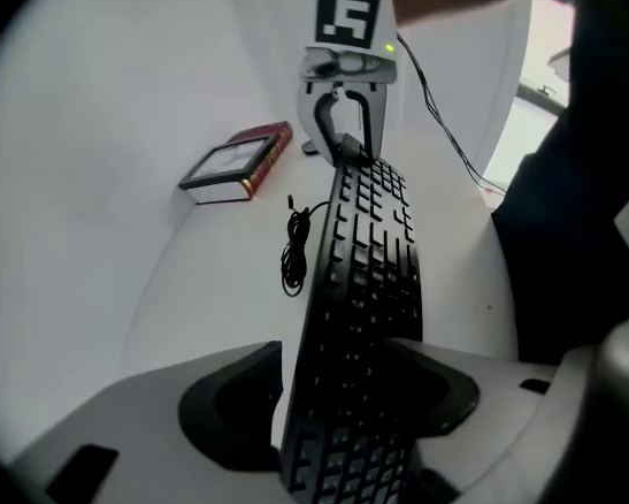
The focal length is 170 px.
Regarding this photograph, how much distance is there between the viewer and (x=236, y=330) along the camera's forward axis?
0.20 metres

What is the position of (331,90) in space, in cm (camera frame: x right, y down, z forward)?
(1.6, -17.5, 14.8)

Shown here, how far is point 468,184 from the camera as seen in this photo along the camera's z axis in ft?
0.77

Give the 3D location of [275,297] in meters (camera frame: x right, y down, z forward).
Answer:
(-0.049, 0.057, 0.212)

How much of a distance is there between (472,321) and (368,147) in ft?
0.79

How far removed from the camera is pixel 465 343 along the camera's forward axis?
136mm

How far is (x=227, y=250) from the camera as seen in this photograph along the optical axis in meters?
0.27

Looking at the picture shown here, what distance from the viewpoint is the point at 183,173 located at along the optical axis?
0.33 metres

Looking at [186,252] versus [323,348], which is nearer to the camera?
[323,348]

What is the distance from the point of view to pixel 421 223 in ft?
0.72

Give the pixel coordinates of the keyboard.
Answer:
(365, 299)

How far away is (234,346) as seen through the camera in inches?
7.50

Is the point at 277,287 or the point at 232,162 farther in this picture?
the point at 232,162

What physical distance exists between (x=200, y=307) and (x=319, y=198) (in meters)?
0.25

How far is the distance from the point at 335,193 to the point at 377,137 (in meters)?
0.11

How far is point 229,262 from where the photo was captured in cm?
25.5

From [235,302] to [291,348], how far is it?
99 mm
